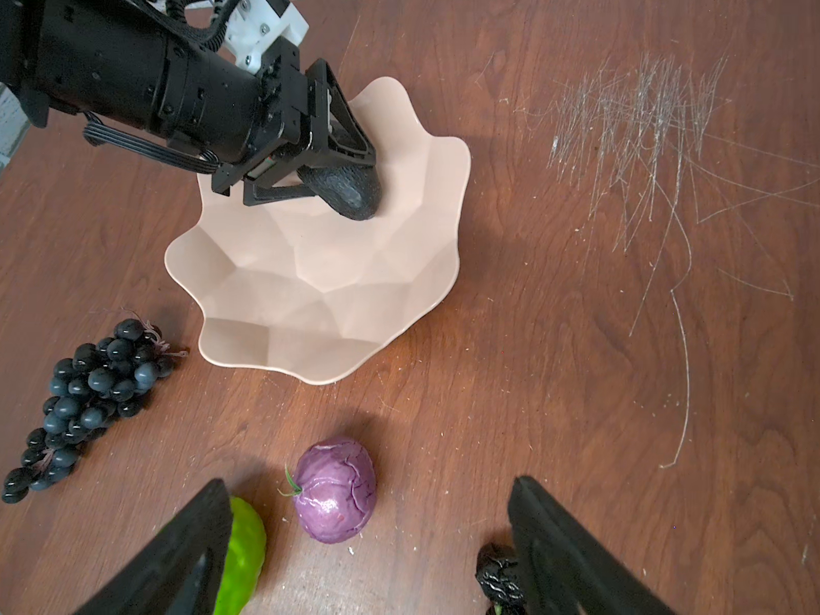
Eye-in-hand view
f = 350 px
| the purple round fruit width | 6 centimeters |
| viewer distance to the purple round fruit | 22 centimeters |
